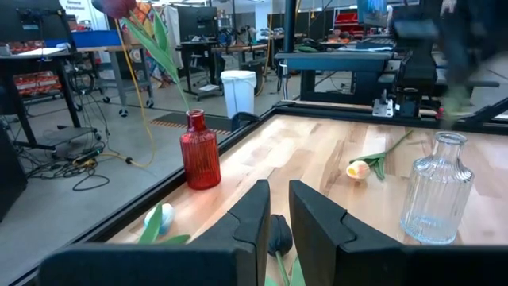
Which is nearer the gripper, the leaf at 148,237 or the red vase? Format: JSON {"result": "leaf"}
Tell me how far the end effector's fingertips are from the green stem at 278,253. [mm] A rough figure will do. Format: JSON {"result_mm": 203}
